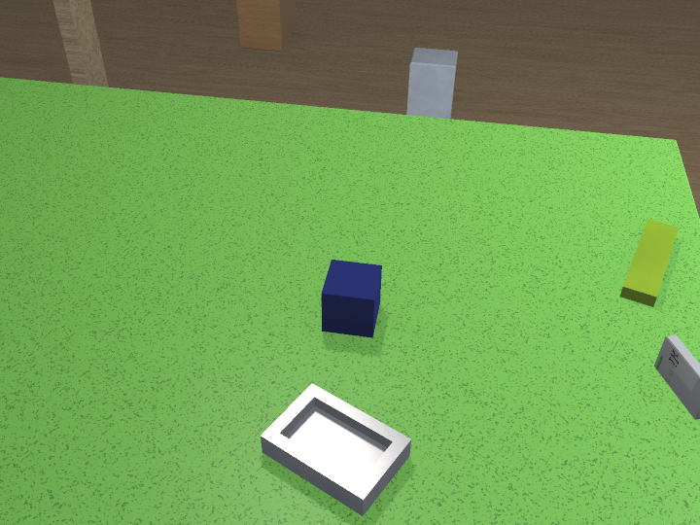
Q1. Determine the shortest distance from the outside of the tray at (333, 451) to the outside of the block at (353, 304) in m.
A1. 0.07

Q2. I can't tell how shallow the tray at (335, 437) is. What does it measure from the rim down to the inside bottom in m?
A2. 0.01

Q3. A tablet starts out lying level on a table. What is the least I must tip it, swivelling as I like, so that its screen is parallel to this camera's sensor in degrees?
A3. 50

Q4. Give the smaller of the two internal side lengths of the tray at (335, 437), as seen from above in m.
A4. 0.04

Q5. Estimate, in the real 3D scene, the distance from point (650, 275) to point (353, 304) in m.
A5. 0.25

